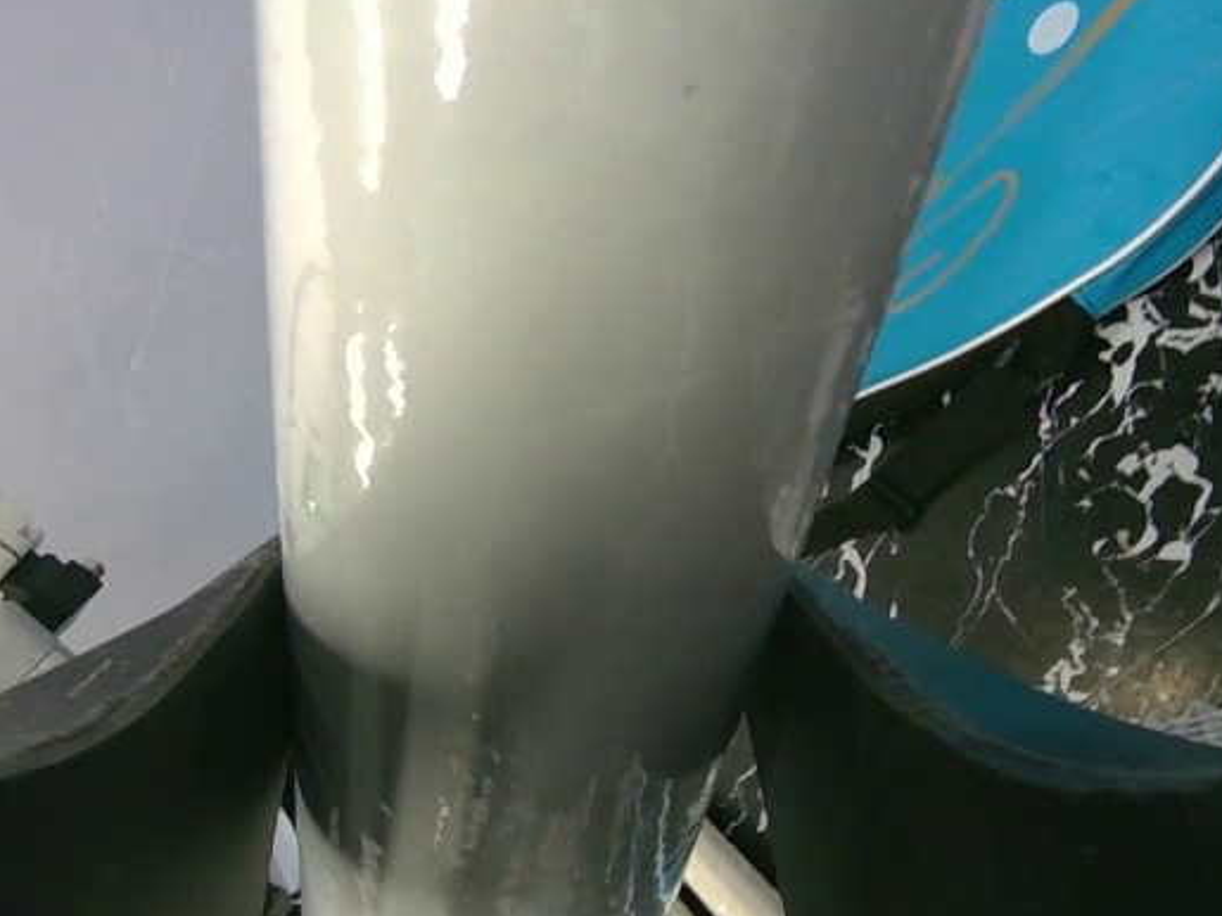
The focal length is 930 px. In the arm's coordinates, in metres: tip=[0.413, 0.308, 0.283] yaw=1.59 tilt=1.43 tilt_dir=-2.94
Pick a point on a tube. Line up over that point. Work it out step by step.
Tube: pixel (565, 333)
Going straight down, the gripper lands at: (1187, 726)
Gap right in the image ≈ 0.068 m (as if seen from straight overhead; perspective puts the point's pixel left of the landing spot)
Gap up in the image ≈ -0.011 m (as if seen from straight overhead; perspective puts the point's pixel above the landing spot)
Image right, in the arm's axes = (cos(yaw), sin(yaw)) = (cos(1.59), sin(1.59)) = (-0.019, 1.000)
Image up, in the arm's axes = (-sin(yaw), cos(yaw)) = (-1.000, -0.019)
Move = gap right * image right + gap up * image up = 0.068 * (-0.019, 1.000) + (-0.011) * (-1.000, -0.019) = (0.010, 0.068) m
Goal = tip + move = (0.413, 0.308) + (0.010, 0.068) = (0.423, 0.376) m
Length of the move = sqrt(0.010^2 + 0.068^2) = 0.069 m
Lined up to begin with (within 0.02 m)? 0.069 >= 0.02, so no
